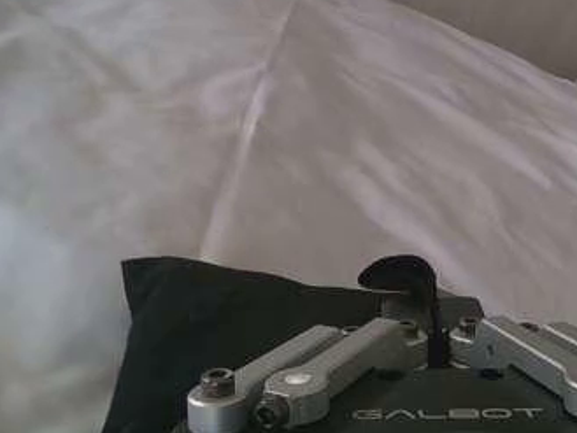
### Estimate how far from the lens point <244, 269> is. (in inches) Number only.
14.3

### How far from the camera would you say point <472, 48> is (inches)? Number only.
48.2

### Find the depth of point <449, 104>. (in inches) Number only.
31.8

